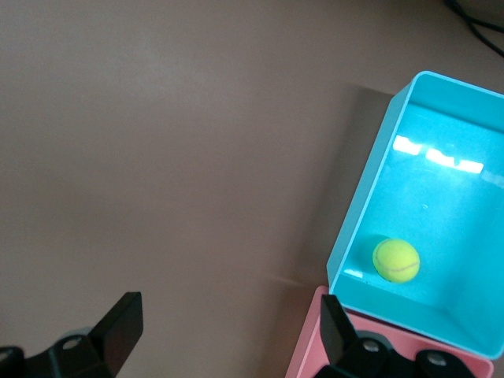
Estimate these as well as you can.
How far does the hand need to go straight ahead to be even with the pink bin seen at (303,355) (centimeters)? 24.0
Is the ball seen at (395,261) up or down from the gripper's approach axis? down
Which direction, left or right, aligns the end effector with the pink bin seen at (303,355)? right
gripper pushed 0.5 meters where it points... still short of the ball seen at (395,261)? no
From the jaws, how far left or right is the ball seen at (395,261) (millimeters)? right: 219
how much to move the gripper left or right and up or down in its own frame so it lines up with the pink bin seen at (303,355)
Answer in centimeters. right: 8.3; down: 20.2
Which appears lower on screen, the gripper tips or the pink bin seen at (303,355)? the pink bin seen at (303,355)
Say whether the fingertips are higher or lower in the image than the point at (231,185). lower
